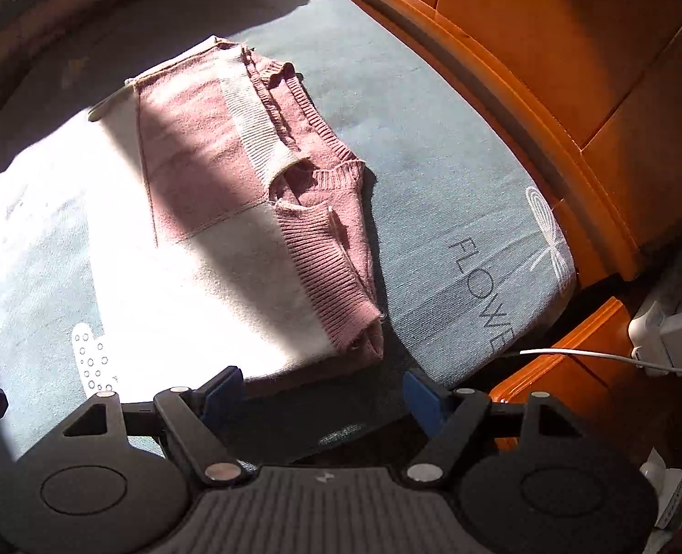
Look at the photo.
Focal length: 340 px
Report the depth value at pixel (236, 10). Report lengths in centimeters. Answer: About 46 cm
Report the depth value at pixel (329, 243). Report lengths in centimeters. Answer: About 29 cm
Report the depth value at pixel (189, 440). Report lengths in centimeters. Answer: About 6 cm
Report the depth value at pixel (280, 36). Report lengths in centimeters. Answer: About 43 cm
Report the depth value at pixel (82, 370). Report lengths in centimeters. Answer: About 27 cm
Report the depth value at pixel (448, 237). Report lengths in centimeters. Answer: About 32 cm
